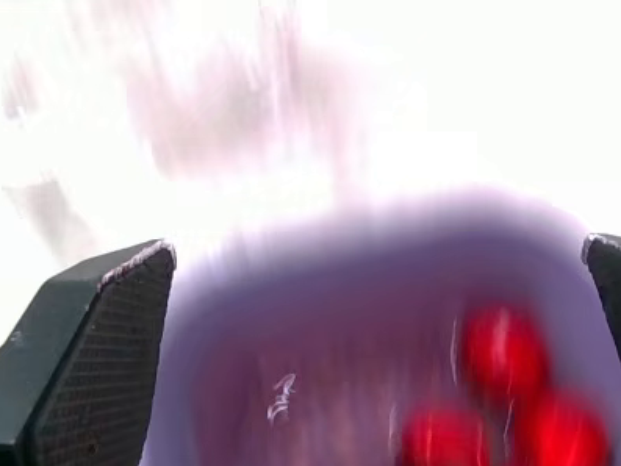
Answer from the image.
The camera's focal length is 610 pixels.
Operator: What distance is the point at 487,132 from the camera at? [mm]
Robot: Approx. 283 mm.
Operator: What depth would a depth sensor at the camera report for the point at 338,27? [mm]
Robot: Approx. 313 mm.
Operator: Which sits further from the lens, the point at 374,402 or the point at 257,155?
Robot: The point at 257,155.
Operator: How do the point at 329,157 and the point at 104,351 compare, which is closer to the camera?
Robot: The point at 104,351.
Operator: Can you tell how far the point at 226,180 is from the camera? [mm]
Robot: Approx. 280 mm.
